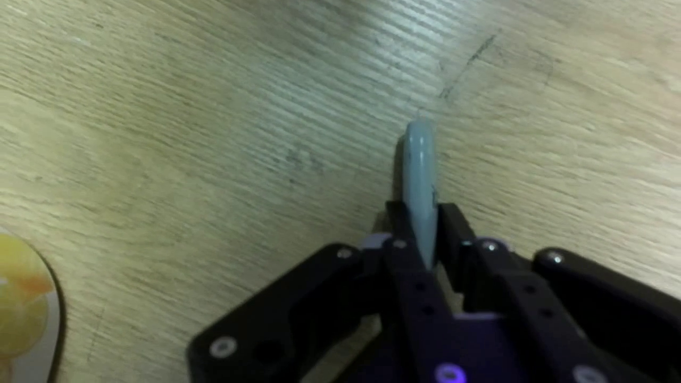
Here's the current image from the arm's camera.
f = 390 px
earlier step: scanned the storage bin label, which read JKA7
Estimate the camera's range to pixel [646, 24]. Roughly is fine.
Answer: about 20 cm
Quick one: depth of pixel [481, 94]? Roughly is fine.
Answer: about 19 cm
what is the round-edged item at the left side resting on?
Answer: it's resting on the wood-grain surface.
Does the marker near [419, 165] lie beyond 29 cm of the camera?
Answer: nope
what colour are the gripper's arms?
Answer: the gripper's arms are black.
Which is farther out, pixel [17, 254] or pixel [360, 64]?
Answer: pixel [360, 64]
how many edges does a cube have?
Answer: twelve edges
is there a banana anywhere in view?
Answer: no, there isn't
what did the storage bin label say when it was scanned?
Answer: JKA7
